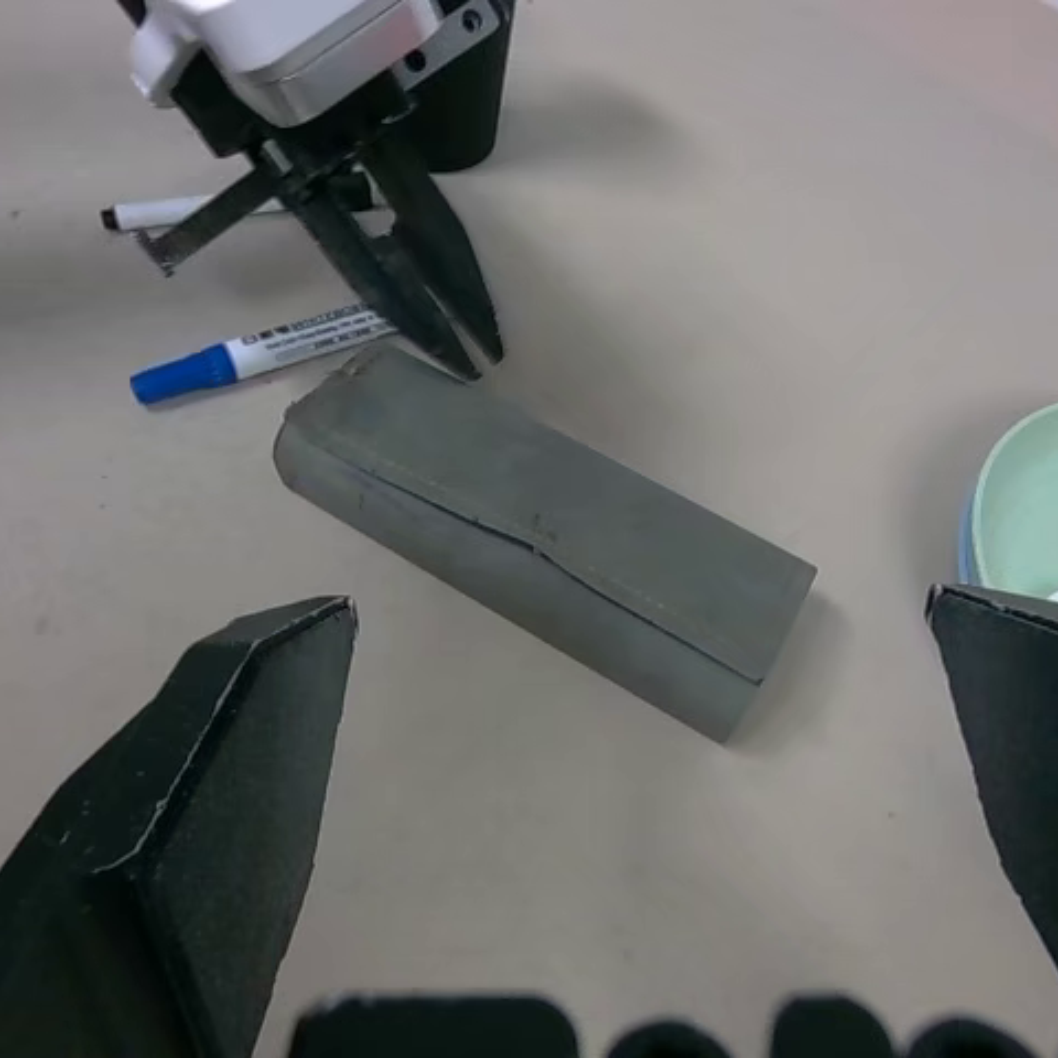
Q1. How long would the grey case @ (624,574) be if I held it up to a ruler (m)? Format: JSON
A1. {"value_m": 0.145}

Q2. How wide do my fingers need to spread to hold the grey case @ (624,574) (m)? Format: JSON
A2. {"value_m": 0.052}

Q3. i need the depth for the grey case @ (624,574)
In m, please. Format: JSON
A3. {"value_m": 0.222}

